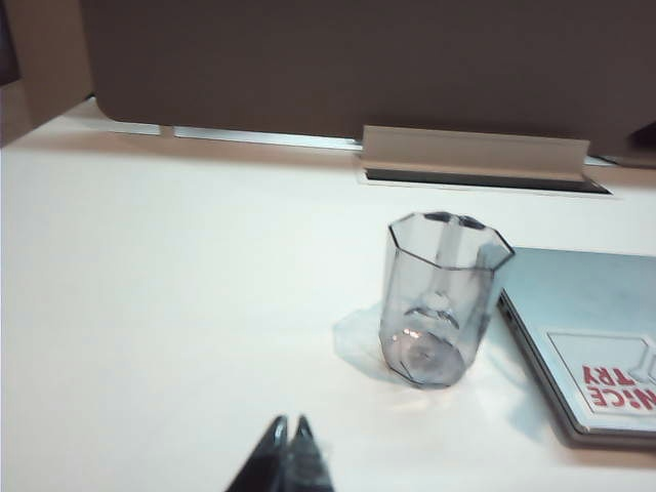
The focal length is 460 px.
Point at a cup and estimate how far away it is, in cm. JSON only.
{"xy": [443, 297], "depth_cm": 28.7}
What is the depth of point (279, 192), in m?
0.61
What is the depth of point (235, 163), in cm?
68.3
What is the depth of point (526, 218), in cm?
59.7
